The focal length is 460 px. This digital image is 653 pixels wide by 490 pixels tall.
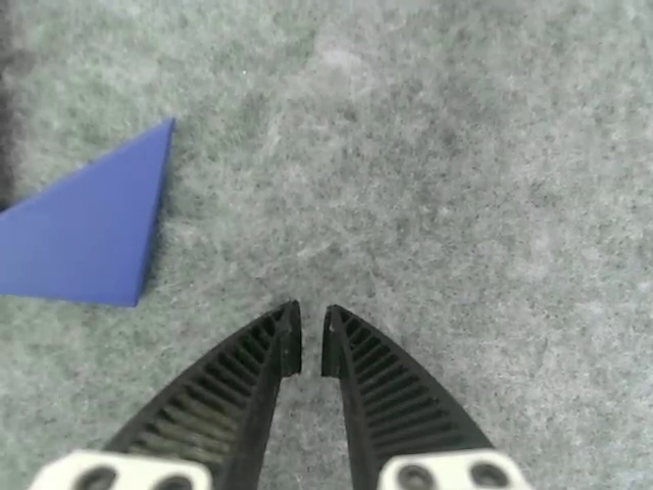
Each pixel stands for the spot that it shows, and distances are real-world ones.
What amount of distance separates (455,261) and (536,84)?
0.198 feet

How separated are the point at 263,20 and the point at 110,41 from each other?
0.04m

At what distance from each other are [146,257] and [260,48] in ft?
0.21

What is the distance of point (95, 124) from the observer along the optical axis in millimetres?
120

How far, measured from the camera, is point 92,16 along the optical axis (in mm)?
120

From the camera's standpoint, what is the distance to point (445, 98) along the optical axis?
13.7cm

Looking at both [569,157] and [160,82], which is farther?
[569,157]

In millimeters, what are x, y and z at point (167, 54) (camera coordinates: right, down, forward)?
(-40, -49, 123)

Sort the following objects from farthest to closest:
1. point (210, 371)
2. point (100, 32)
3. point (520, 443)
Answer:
point (520, 443)
point (100, 32)
point (210, 371)

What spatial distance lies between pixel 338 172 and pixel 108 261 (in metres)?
0.06

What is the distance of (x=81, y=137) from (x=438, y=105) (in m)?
0.10

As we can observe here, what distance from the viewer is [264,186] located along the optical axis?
0.13 metres

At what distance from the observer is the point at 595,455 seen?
0.15m

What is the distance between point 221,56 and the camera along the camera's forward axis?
0.412 ft

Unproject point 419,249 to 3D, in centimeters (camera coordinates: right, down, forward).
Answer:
(2.9, 0.3, 13.7)

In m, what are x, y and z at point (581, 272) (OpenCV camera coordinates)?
(0.082, 0.010, 0.147)

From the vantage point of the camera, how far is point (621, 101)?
0.15m

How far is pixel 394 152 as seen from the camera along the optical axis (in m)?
0.14

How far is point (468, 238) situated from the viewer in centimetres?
14.0

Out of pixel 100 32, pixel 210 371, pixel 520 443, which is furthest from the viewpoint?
pixel 520 443

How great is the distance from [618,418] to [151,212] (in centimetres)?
15.8

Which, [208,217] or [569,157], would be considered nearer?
[208,217]
